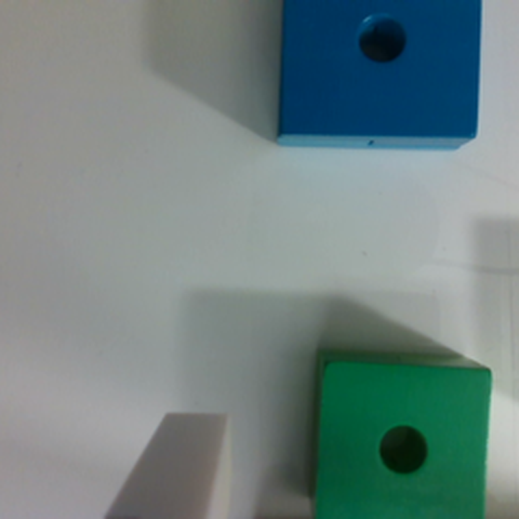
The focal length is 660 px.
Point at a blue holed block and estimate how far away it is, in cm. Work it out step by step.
Position in the image: (381, 72)
Edge pixels: (282, 71), (479, 74)
Apparent size = sqrt((479 - 282)^2 + (74 - 71)^2) = 197 px
Actual size ≈ 7.0 cm
Depth = focal length * actual size / apparent size = 660 * 7.0 / 197 = 23.5 cm
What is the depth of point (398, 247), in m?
0.27
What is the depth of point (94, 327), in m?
0.27
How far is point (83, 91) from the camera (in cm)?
26.6
